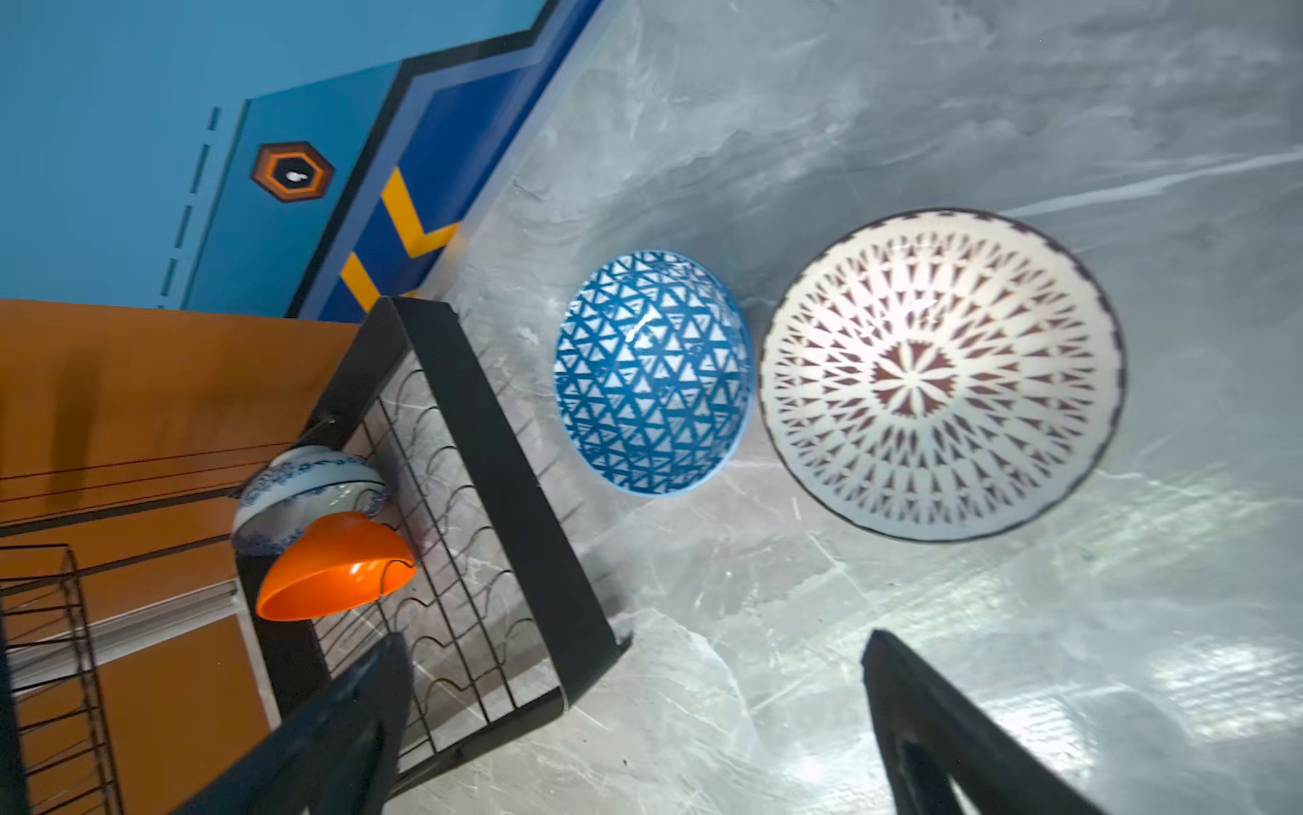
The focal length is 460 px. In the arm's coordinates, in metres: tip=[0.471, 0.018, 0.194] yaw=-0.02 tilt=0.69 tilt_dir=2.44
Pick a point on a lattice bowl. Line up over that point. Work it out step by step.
Lattice bowl: at (942, 374)
Going straight down, the gripper lands at: (812, 478)
Error right in the picture ≈ 0.056 m
Error up in the picture ≈ 0.053 m
Picture right, in the arm's axes = (cos(yaw), sin(yaw)) = (cos(-0.02), sin(-0.02)) = (1.000, -0.020)
Picture up, in the arm's axes = (-sin(yaw), cos(yaw)) = (0.020, 1.000)
Move = error right × picture right + error up × picture up = 0.056 × (1.000, -0.020) + 0.053 × (0.020, 1.000) = (0.057, 0.052) m
New position = tip + move = (0.471, 0.018) + (0.057, 0.052) = (0.528, 0.070) m
Distance to move = √(0.057² + 0.052²) = 0.077 m
Lined up already (within 0.02 m)? 0.077 ≥ 0.02, so no
